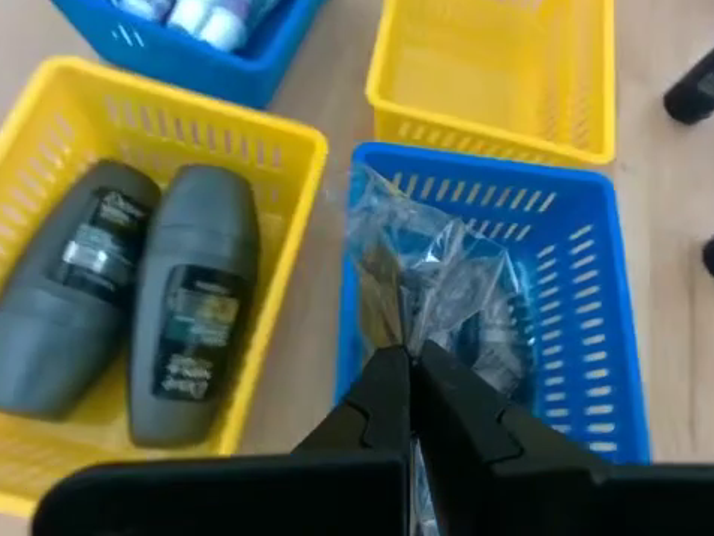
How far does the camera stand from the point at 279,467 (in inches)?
1.40

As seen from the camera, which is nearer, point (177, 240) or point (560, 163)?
point (177, 240)

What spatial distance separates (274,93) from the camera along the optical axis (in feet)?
0.873

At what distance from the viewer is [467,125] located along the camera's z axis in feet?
0.674

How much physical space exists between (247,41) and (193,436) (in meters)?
0.207

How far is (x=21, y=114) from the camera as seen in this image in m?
0.177

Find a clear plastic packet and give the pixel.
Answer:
(445, 291)

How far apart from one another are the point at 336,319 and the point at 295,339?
21 mm

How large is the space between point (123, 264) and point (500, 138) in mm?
163

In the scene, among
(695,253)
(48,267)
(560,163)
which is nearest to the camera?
(48,267)

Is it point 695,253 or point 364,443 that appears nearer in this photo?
point 364,443

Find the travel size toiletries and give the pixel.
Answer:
[201,15]

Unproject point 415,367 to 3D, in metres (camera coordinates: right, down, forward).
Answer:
(0.011, 0.019, 0.093)

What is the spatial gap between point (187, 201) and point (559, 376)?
0.177 metres

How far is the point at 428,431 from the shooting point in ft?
0.286

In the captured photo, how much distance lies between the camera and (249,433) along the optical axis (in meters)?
0.206

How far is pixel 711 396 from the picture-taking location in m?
0.241

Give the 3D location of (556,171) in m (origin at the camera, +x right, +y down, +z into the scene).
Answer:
(0.083, -0.040, 0.200)

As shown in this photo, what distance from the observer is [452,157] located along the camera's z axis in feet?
0.646
